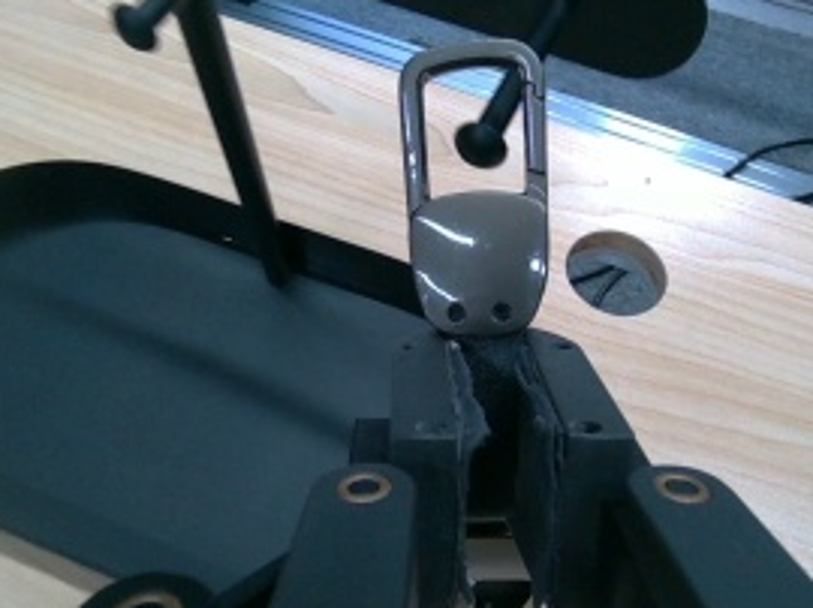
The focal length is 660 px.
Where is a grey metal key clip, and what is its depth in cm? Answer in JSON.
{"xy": [477, 230], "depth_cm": 10.8}
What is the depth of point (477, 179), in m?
0.340
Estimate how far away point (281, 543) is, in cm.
25.0
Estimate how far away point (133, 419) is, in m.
0.270
